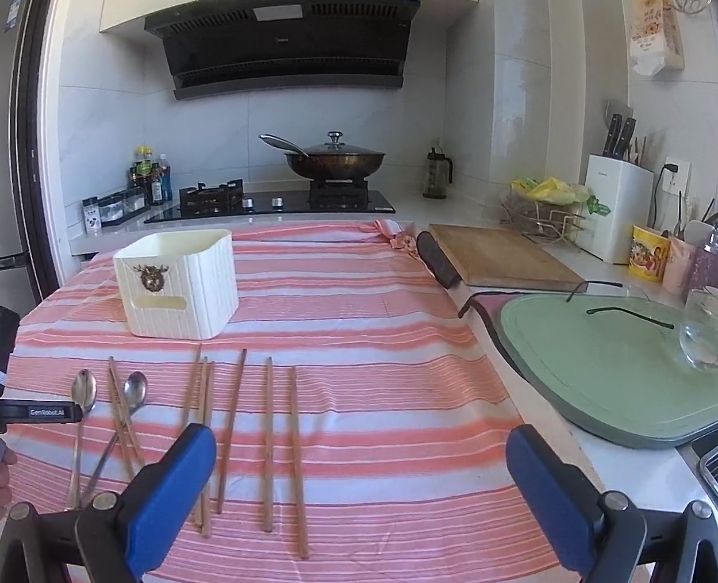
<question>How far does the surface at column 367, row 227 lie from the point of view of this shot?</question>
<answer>0.845 m.</answer>
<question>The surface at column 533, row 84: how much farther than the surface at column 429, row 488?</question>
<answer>0.555 m.</answer>
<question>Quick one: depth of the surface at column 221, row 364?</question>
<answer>0.403 m.</answer>
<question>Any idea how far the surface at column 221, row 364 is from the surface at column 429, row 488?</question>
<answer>0.283 m.</answer>
